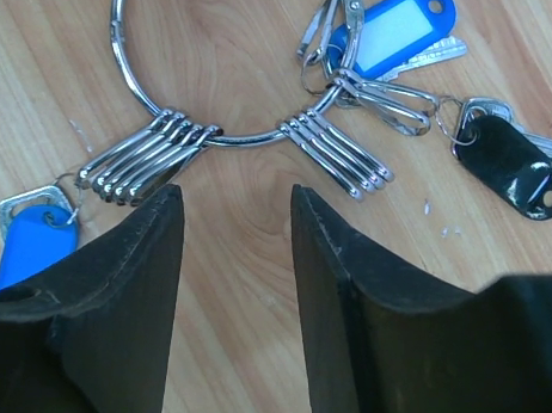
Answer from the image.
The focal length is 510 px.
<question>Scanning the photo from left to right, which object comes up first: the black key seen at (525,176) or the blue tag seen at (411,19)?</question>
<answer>the blue tag</answer>
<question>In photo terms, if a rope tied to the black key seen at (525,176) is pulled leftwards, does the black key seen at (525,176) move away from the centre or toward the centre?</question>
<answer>toward the centre</answer>
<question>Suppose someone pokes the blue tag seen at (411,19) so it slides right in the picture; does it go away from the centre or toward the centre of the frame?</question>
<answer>away from the centre</answer>
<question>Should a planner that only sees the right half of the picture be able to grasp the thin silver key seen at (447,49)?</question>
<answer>yes</answer>
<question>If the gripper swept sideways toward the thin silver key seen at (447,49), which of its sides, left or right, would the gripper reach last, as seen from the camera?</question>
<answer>right</answer>
